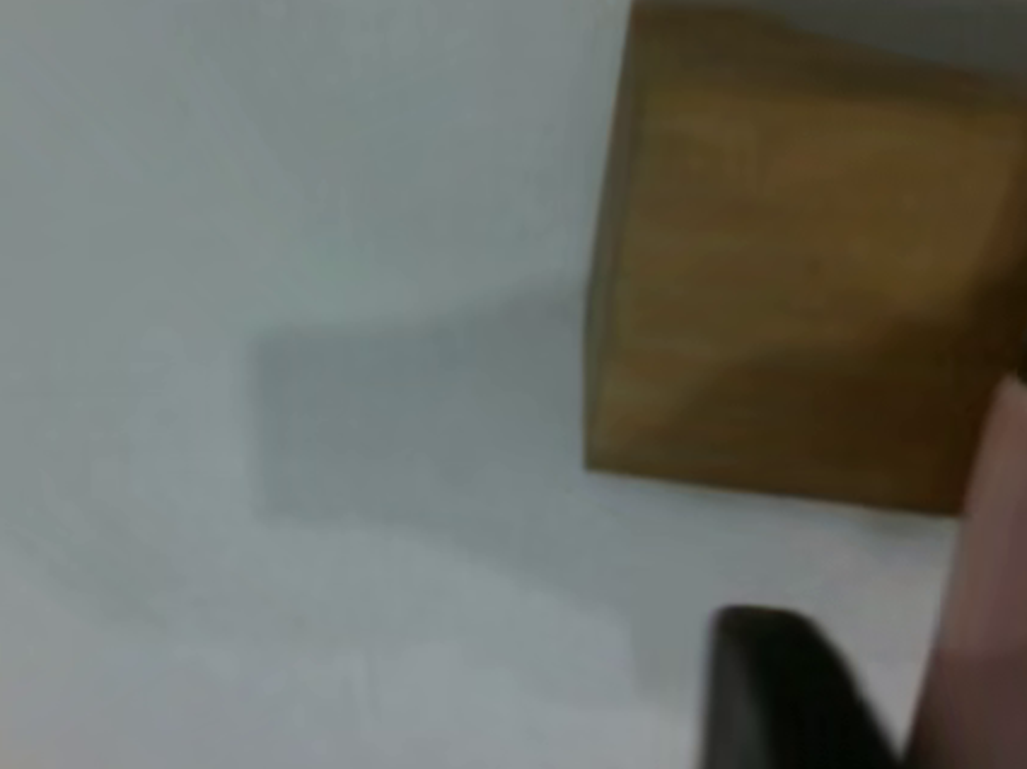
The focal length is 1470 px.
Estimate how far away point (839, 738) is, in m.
0.101
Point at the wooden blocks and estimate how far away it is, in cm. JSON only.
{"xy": [830, 255], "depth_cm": 10.7}
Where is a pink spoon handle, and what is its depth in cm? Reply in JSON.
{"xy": [1011, 639], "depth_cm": 10.7}
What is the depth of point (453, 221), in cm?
13.6
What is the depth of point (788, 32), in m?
0.116
